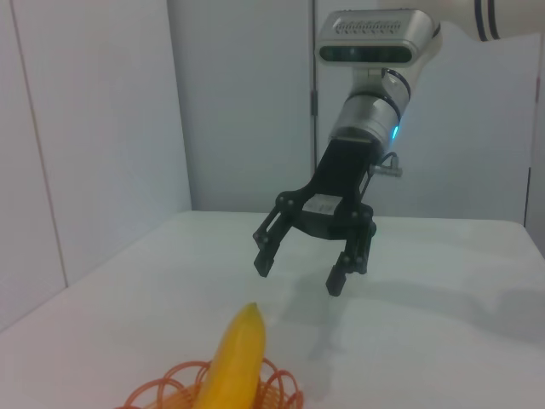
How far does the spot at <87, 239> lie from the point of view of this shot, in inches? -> 27.6 in.
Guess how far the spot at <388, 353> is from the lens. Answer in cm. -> 49.5 cm.
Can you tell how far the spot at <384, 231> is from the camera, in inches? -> 32.5 in.
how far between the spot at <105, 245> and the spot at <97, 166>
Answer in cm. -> 11.3 cm.
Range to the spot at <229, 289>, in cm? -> 63.7 cm.
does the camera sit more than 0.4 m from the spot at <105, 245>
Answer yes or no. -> Yes.
